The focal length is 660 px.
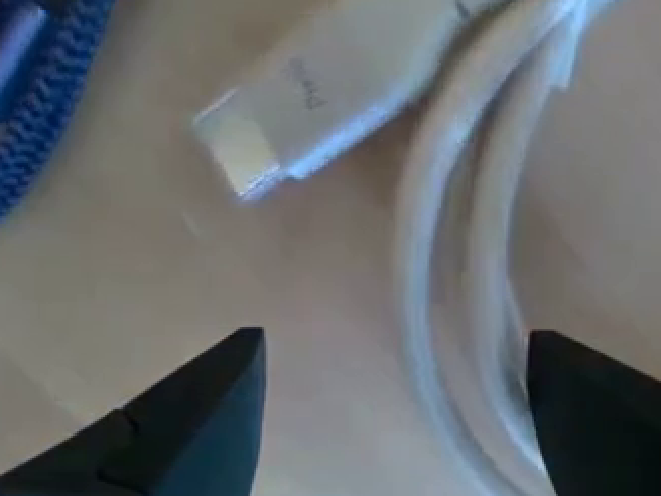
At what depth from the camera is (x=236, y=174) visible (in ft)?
0.348

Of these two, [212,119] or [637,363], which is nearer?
[212,119]

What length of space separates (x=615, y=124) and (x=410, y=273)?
0.044 m

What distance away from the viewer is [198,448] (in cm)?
7.1

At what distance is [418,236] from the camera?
0.371 feet

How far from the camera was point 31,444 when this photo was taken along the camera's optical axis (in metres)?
0.127

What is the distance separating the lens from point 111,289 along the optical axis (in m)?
0.118

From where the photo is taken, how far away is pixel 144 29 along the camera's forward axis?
0.104 m

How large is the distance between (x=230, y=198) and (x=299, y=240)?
0.046ft

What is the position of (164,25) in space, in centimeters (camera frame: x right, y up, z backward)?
(-2.6, 3.5, -10.4)

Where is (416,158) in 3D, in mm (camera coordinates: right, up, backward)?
(14, 15, -108)

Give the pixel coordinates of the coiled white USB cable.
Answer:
[647, 188]

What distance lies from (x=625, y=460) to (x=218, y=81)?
8.1 centimetres

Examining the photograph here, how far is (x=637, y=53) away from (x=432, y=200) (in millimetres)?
43

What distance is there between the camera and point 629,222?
11.9 cm

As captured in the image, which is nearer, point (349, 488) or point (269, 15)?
point (269, 15)

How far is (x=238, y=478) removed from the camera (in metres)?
0.088

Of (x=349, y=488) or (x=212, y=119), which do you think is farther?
(x=349, y=488)
